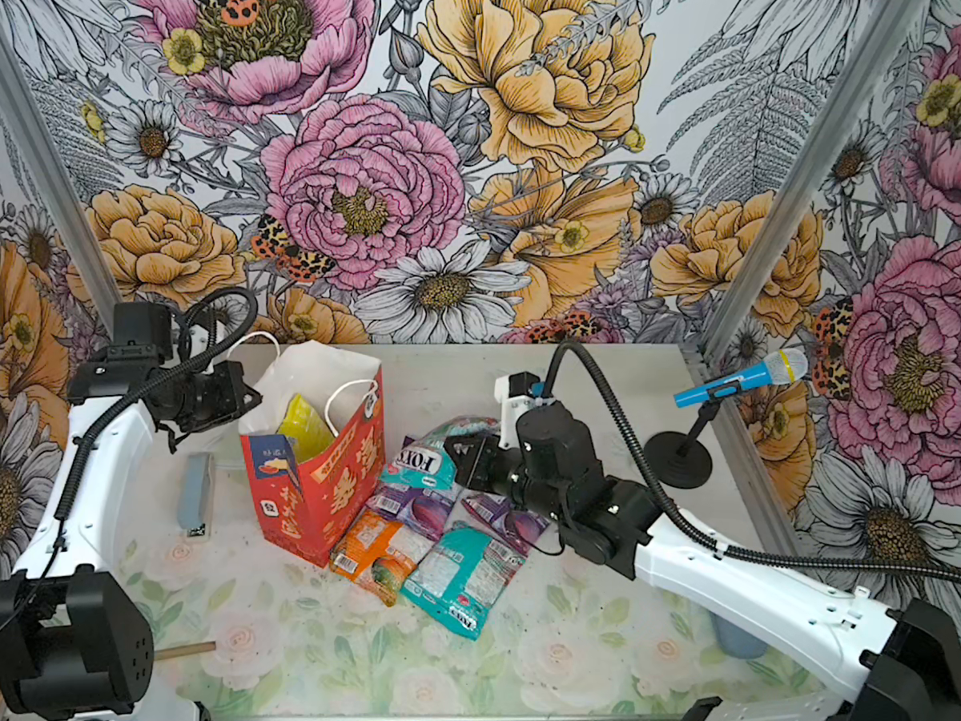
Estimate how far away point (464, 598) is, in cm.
87.8
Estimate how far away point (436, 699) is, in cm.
82.1
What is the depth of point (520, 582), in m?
0.93
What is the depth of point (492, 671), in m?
0.84
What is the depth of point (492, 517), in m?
0.96
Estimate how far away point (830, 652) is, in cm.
43.9
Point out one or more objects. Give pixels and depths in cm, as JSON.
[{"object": "blue toy microphone on stand", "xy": [675, 460], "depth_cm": 104.9}, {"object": "wooden stick tool", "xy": [192, 649], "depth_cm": 86.6}]
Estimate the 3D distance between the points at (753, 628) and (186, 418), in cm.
59.7
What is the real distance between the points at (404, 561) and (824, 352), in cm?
73.3
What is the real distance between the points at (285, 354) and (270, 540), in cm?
30.0
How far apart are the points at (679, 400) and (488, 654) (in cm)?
48.0
